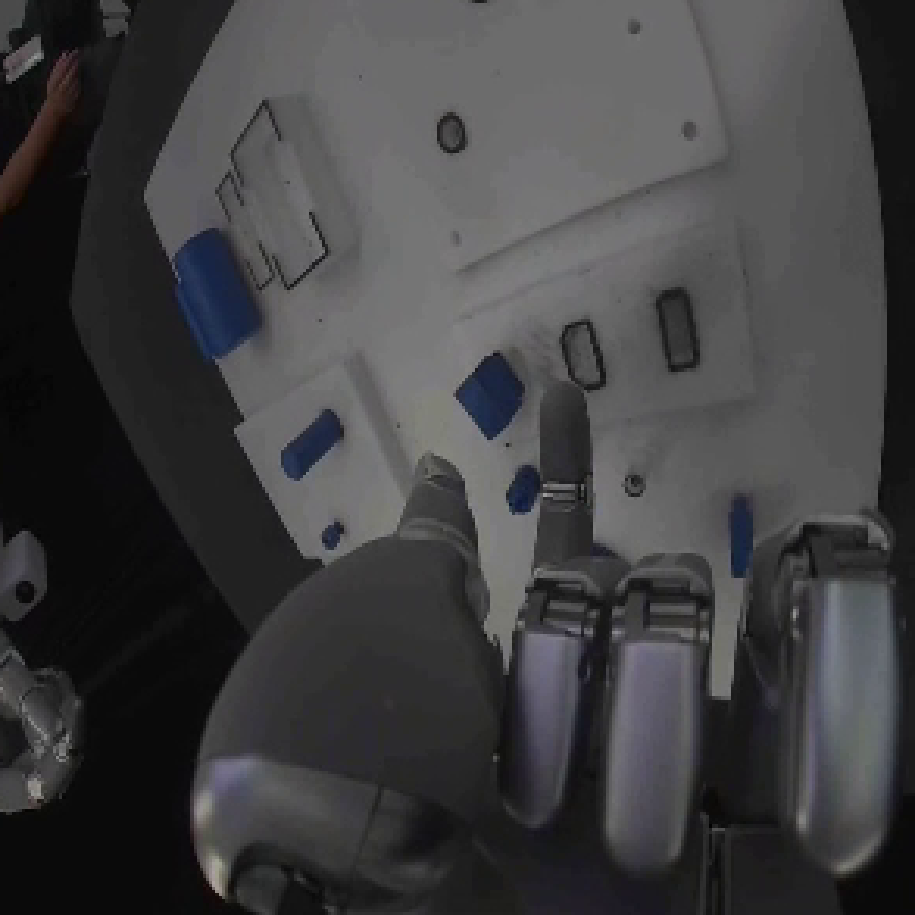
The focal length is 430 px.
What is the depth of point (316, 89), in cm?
14.8
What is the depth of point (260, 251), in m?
0.20
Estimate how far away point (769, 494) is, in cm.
15.7
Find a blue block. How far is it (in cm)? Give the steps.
Pixel: (491, 391)
Edge pixels: (472, 417), (514, 375)
Size in the image = √((514 − 472)² + (417 − 375)²) = 59 px
True size ≈ 2.4 cm
Depth = focal length × true size ÷ size in the image = 430 × 2.4 ÷ 59 = 17.5 cm
